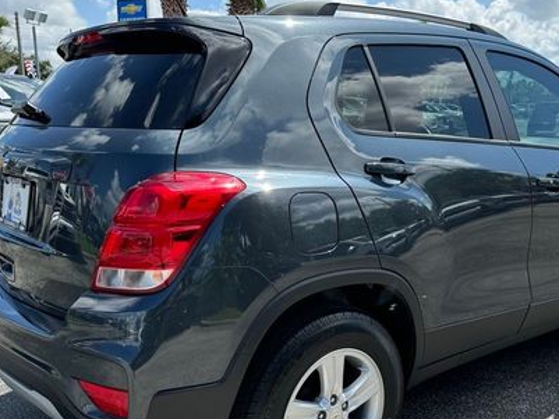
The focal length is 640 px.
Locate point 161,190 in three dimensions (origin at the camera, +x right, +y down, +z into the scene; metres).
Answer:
(-0.35, -0.06, 1.95)

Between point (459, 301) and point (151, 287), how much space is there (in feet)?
4.47

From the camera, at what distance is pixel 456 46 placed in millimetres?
2926

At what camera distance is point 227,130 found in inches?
83.0

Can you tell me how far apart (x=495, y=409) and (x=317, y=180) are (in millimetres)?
1720

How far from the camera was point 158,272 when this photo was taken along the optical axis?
1.93 meters

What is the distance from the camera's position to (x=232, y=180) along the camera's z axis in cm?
202

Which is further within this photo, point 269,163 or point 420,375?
point 420,375

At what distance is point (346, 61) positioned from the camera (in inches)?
97.5

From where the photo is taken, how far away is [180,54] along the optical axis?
2.26 metres

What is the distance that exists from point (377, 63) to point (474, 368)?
1978 millimetres

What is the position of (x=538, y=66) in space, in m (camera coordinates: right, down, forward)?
(1.38, -0.76, 3.35)

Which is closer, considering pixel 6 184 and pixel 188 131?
pixel 188 131

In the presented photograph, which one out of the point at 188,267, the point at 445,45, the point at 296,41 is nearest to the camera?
the point at 188,267

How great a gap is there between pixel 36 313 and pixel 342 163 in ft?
3.88

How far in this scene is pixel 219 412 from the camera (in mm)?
2026

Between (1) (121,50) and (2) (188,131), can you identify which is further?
(1) (121,50)

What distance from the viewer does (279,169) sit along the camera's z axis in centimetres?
213

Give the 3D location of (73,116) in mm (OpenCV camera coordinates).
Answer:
(-742, -336, 2400)

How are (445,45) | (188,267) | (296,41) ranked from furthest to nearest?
(445,45), (296,41), (188,267)

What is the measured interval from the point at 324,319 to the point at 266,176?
533 millimetres

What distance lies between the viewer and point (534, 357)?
12.4ft

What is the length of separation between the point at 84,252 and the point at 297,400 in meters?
0.88
